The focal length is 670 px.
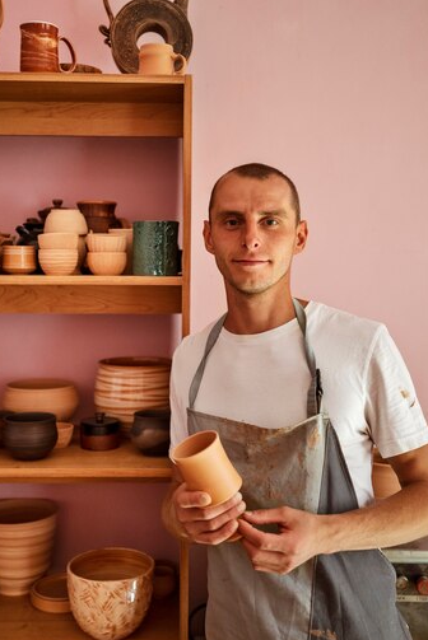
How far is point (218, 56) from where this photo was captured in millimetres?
2318

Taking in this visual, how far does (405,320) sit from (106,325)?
1067 millimetres

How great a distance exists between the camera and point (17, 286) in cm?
230

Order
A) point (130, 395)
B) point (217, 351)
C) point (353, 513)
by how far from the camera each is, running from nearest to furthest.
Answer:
point (353, 513)
point (217, 351)
point (130, 395)

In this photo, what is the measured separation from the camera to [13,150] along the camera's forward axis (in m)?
2.32

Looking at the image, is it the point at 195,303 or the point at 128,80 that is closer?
the point at 128,80

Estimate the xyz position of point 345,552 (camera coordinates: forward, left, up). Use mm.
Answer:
(1556, -300, -530)

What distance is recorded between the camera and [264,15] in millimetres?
2309

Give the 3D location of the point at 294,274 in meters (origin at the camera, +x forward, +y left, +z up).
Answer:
(2.39, -0.29, 0.16)

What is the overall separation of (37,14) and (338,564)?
6.51 ft

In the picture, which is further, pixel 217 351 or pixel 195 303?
pixel 195 303

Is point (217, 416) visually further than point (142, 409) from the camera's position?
No

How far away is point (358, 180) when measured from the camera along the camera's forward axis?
2.36 meters

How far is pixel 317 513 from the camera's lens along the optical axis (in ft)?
5.03

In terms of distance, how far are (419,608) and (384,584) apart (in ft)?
1.12

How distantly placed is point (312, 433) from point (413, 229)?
115 cm

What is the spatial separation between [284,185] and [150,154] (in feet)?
2.76

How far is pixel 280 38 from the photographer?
2.32 m

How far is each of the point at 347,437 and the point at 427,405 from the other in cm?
99

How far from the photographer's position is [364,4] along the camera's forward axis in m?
2.31

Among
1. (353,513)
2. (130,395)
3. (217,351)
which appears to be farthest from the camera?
(130,395)

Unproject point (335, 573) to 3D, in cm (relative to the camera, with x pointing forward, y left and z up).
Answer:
(153, -27, -57)

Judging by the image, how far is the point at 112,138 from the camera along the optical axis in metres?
2.32
